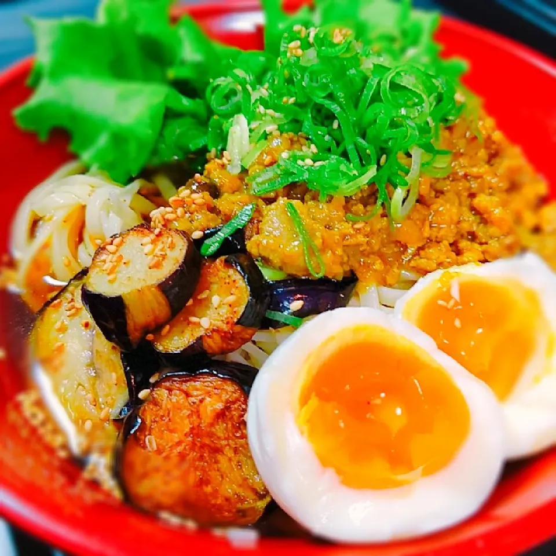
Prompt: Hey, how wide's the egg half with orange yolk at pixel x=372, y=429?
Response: 1.6 inches

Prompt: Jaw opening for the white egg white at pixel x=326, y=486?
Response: 1.8 inches

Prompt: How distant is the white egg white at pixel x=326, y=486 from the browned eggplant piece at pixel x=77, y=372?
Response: 2.2 inches

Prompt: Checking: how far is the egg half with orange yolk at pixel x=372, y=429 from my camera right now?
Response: 6.2 inches

